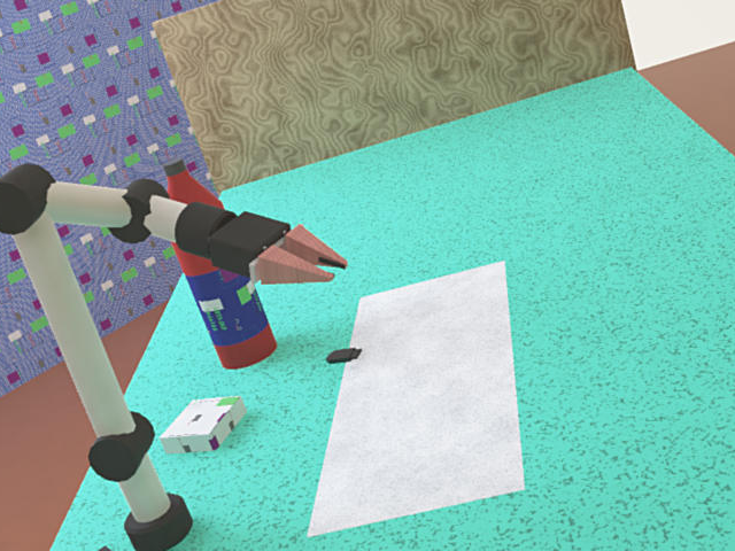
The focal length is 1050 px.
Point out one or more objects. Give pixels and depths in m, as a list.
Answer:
- bottle (221, 289): 1.493 m
- plug (343, 355): 1.450 m
- box (203, 425): 1.347 m

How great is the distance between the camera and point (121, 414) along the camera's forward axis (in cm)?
111.3

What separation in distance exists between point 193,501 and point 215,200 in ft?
1.460

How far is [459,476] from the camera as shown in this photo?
110.3 cm

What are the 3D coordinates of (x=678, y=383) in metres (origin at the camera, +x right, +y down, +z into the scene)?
(0.337, 0.118, 1.133)

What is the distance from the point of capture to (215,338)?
1.532 meters

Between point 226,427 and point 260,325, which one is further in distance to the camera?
point 260,325

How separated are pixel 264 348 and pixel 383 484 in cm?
45.4

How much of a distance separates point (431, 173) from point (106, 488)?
103.5 centimetres

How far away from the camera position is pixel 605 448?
1.067 meters

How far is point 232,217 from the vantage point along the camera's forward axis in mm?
1082

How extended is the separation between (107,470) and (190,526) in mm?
118

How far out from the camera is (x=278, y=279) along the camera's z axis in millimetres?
1027

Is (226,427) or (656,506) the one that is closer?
(656,506)

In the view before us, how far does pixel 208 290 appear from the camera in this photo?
4.901ft

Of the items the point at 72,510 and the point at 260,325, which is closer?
the point at 72,510

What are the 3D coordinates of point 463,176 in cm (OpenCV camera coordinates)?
(18.7, -19.4, 205.0)

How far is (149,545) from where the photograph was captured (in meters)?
1.147
